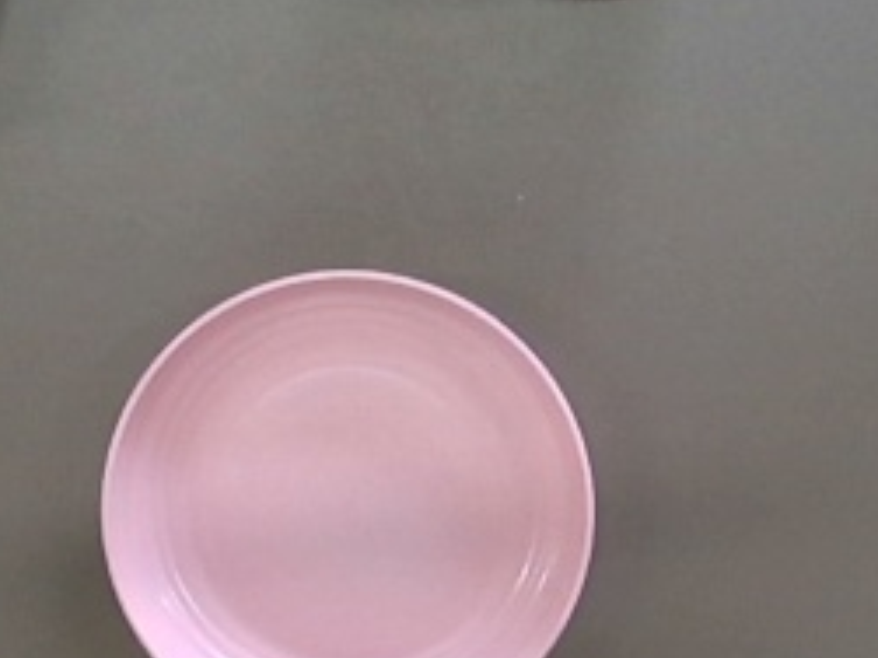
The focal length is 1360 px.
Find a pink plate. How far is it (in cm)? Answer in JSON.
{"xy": [348, 484], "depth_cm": 56.8}
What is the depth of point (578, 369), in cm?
56.2
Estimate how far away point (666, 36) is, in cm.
54.2
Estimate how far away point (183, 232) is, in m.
0.555
